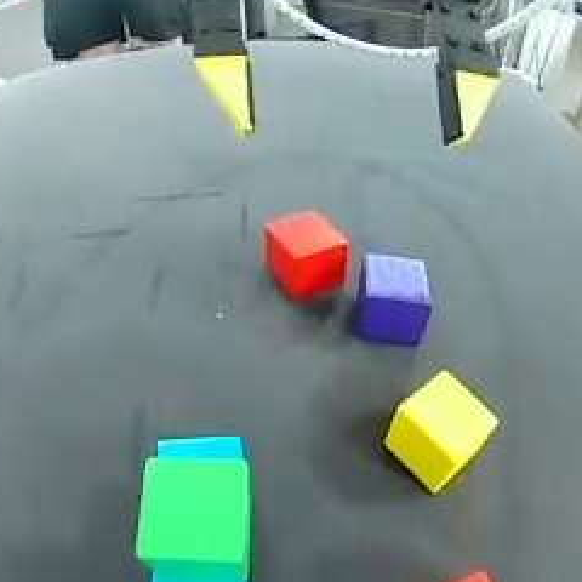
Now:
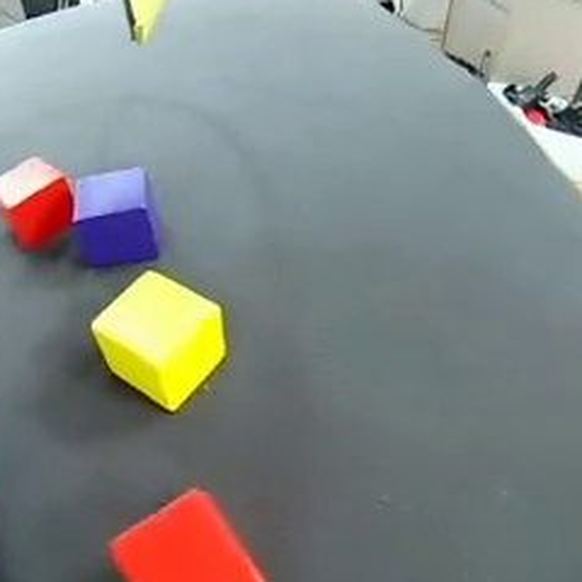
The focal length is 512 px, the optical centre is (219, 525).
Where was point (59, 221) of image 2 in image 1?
[331, 282]
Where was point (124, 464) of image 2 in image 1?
[392, 530]
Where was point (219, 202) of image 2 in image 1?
[465, 306]
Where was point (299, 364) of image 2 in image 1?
[528, 476]
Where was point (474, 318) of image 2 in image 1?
out of view
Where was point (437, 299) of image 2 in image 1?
out of view
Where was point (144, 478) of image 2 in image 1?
[407, 546]
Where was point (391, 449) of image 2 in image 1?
out of view
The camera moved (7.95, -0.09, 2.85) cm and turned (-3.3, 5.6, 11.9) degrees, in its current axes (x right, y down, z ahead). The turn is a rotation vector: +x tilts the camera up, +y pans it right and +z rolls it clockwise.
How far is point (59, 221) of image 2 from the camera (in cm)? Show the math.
Same point in image 1: (331, 282)
Lens distortion: too large to triangulate
Estimated depth: about 19.9 cm
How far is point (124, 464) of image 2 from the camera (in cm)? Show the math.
Same point in image 1: (392, 530)
Lens distortion: too large to triangulate
Estimated depth: about 17.2 cm
